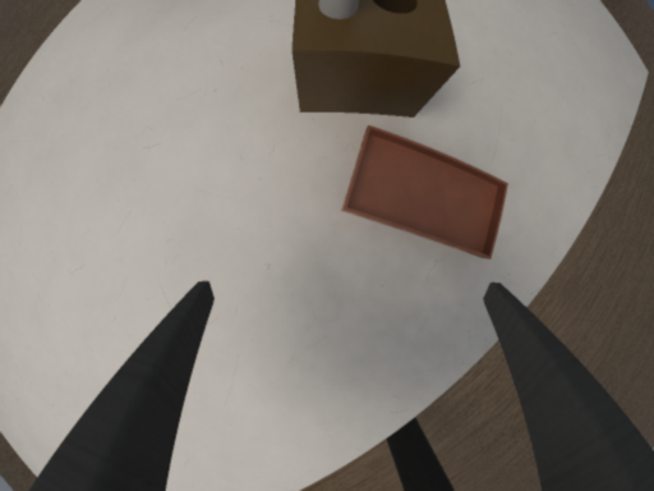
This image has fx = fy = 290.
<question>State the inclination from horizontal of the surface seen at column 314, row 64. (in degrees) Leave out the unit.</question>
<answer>90</answer>
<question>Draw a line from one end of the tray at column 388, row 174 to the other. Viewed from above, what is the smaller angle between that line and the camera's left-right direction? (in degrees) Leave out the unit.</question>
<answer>17</answer>
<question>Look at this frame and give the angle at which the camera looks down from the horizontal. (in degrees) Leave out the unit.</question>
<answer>86</answer>
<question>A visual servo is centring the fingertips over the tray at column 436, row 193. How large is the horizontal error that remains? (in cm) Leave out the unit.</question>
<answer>7.2</answer>
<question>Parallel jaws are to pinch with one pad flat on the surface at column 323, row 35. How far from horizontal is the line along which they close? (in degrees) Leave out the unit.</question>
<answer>90</answer>
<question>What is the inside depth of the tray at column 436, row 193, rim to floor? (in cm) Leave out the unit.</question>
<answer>1.0</answer>
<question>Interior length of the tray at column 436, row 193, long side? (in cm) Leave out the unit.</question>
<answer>9.7</answer>
